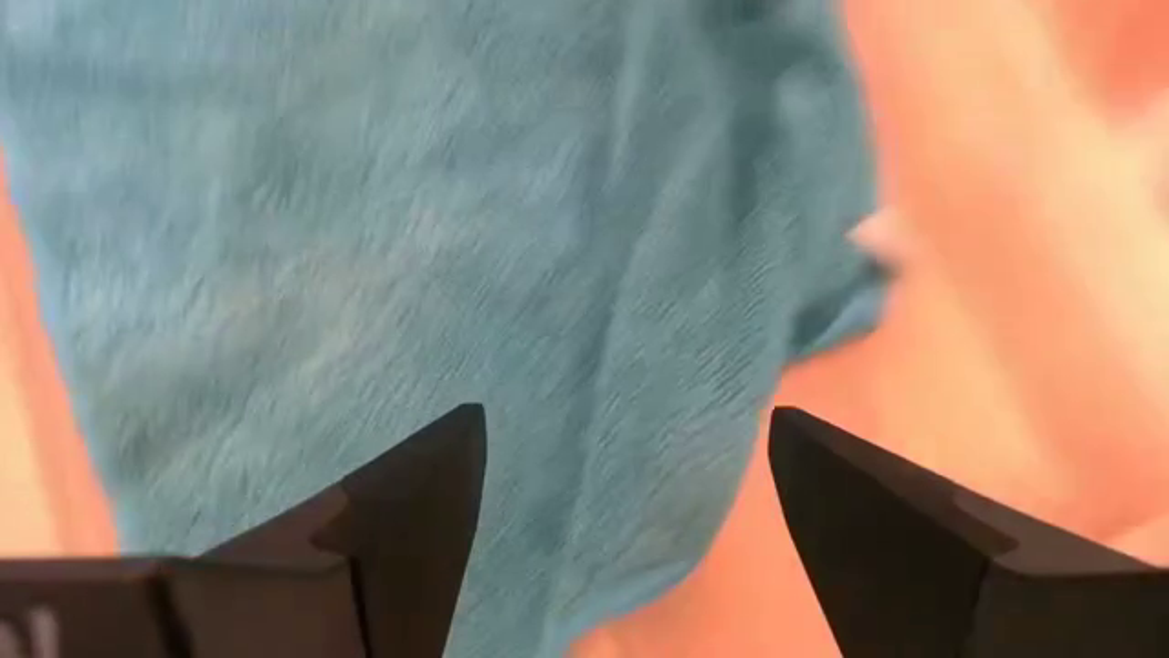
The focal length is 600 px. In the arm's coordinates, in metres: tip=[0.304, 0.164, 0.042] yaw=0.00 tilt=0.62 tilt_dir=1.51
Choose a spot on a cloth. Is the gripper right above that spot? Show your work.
Cloth: pixel (391, 209)
Where the gripper would land: (616, 451)
Error right in the picture ≈ -0.065 m
Error up in the picture ≈ 0.069 m
Picture right, in the arm's axes = (cos(yaw), sin(yaw)) = (cos(0.00), sin(0.00)) = (1.000, 0.000)
Picture up, in the arm's axes = (-sin(yaw), cos(yaw)) = (0.000, 1.000)
Move = error right * picture right + error up * picture up = -0.065 * (1.000, 0.000) + 0.069 * (0.000, 1.000) = (-0.065, 0.069) m
Target = tip + move = (0.304, 0.164) + (-0.065, 0.069) = (0.239, 0.233) m
Length of the move = sqrt((-0.065)^2 + 0.069^2) = 0.095 m
Lined up (within 0.02 m)? 0.095 >= 0.02, so no
